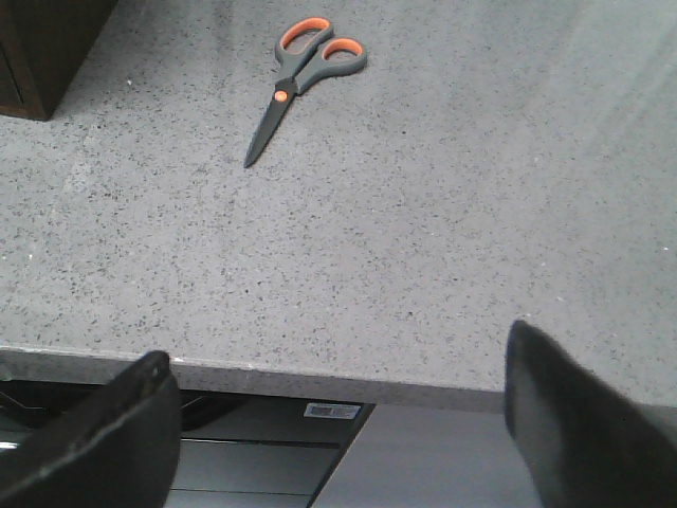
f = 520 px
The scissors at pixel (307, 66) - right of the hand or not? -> No
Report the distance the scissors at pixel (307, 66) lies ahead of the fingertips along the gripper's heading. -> 14.8 inches forward.
